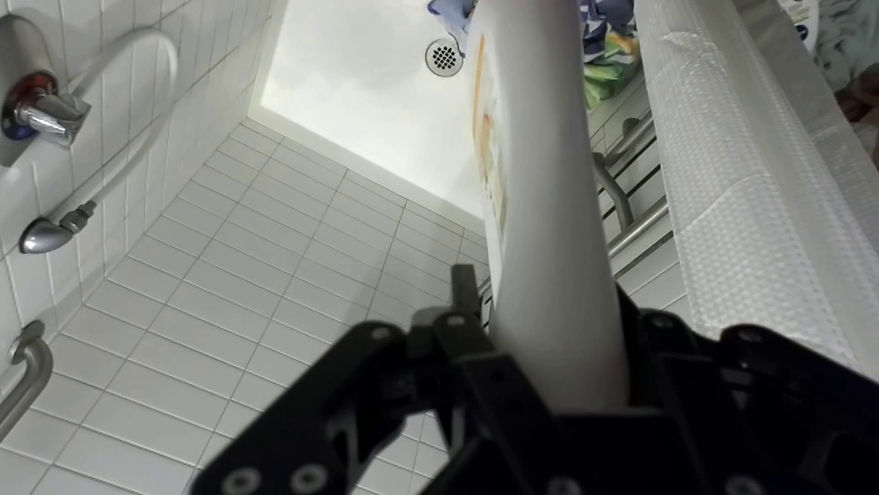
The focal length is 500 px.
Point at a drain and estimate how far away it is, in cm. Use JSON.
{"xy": [443, 60], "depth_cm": 156.0}
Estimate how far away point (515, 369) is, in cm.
9.9
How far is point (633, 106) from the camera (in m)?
1.288
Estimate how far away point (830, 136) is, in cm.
71.0
